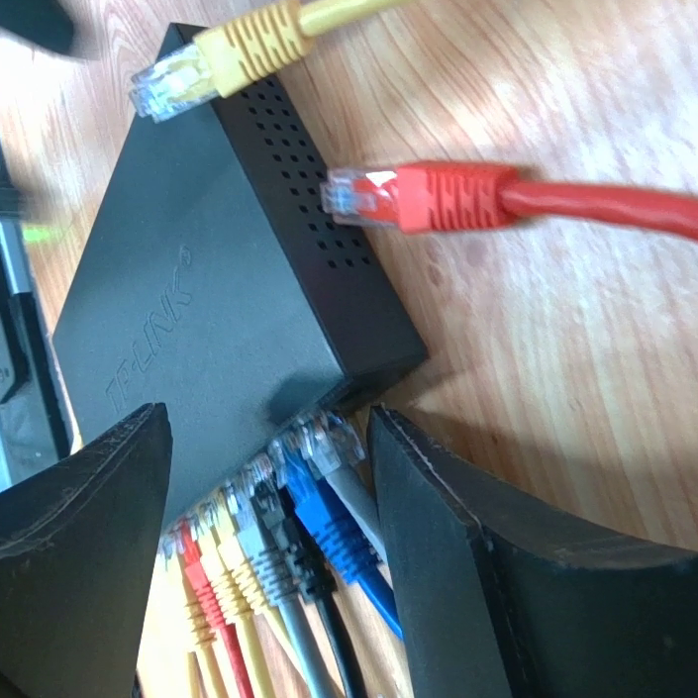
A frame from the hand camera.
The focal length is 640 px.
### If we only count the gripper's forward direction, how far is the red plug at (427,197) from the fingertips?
1.6 centimeters

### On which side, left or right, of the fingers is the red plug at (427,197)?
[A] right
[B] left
A

